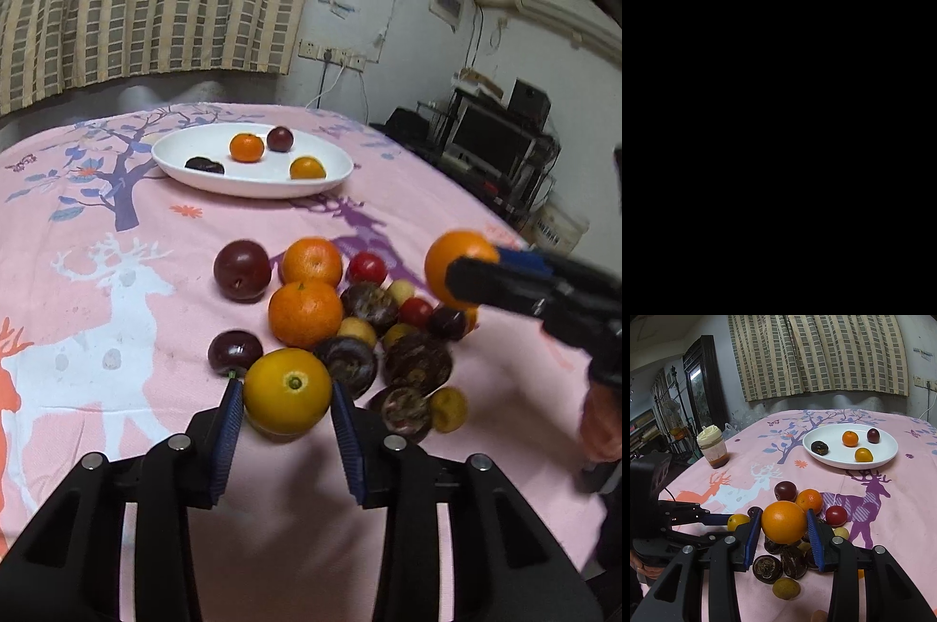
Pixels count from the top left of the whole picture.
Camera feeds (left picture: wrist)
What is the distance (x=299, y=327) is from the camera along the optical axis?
160 mm

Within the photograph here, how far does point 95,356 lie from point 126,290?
56 mm

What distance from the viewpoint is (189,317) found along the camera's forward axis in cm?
17.5

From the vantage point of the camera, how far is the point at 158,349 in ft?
0.51

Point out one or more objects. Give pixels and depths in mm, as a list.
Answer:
- yellow orange [287,390]: 104 mm
- dark plum [235,351]: 144 mm

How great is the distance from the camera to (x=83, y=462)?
55 millimetres

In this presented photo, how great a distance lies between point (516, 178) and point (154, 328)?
145.1cm

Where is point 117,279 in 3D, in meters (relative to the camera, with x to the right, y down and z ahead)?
(-0.139, -0.024, 0.179)

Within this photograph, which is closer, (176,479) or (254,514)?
(176,479)

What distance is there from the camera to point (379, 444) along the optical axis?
0.08 m

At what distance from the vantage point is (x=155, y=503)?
0.05 m

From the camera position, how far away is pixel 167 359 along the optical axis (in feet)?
0.50

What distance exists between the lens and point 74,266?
175mm

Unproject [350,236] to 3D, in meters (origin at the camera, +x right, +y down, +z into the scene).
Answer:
(0.038, -0.072, 0.278)

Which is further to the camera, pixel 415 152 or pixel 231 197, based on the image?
pixel 415 152

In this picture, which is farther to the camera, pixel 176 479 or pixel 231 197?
pixel 231 197

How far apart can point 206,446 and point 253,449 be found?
6.2 cm

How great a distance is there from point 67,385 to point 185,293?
0.328ft
